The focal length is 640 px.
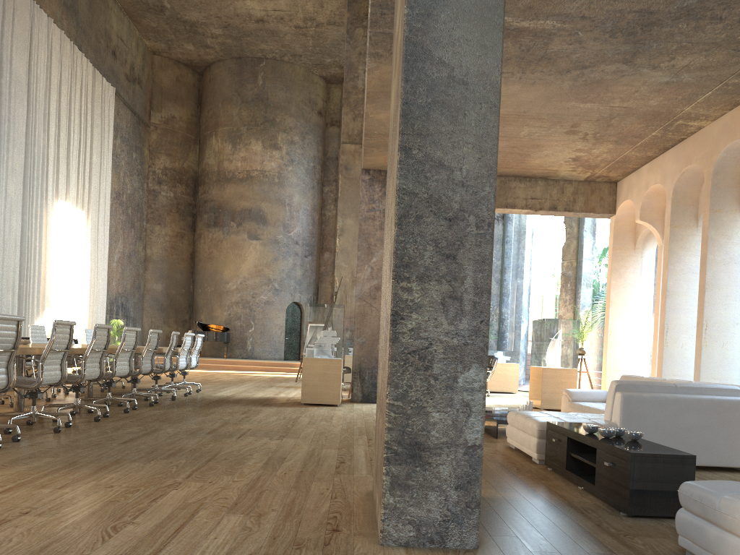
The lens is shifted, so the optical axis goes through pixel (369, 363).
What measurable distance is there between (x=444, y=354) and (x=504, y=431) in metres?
4.86

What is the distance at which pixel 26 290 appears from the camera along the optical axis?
1501 cm

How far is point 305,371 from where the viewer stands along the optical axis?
31.4 ft

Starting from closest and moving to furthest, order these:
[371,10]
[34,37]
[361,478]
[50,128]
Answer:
[361,478] → [371,10] → [34,37] → [50,128]

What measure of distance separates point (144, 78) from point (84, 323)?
33.4ft

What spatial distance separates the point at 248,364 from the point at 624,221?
14.1 metres

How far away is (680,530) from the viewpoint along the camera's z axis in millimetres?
2896

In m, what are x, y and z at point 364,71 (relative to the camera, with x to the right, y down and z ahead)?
(-0.15, -7.99, 17.41)

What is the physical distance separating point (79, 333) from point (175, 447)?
1455 centimetres

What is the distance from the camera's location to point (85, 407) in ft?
22.0

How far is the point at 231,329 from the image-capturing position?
2384 centimetres

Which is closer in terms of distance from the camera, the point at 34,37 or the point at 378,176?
the point at 378,176

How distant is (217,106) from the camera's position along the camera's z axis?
24091mm

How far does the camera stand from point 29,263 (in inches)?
597

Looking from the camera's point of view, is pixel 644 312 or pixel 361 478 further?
pixel 644 312

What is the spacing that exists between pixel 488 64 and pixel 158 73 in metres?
24.6

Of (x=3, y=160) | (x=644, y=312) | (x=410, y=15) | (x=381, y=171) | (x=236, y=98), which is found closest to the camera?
(x=410, y=15)

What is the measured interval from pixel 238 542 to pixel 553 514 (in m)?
1.79

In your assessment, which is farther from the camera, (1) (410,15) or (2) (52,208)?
(2) (52,208)

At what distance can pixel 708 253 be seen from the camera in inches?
305

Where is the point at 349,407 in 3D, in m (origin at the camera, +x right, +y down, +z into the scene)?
(-0.31, 0.66, 9.63)

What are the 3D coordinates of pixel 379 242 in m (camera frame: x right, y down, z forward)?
(0.16, -2.00, 10.49)

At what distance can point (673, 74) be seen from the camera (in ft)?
21.4
